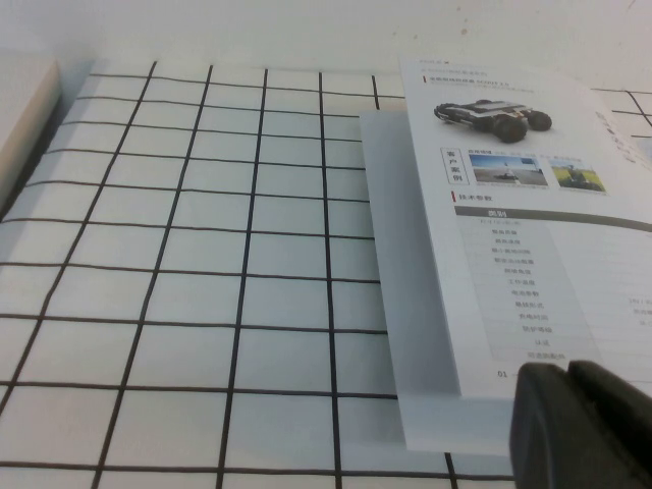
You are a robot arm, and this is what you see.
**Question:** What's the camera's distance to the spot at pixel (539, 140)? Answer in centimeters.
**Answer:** 36.4cm

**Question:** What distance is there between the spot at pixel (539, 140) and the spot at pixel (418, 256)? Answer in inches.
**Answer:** 3.9in

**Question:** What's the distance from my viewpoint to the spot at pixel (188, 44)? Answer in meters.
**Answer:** 0.551m

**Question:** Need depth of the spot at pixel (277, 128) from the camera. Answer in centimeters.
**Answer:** 48.9cm

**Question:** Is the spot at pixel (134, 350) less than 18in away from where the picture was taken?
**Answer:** yep

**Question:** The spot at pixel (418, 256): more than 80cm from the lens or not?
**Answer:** nope

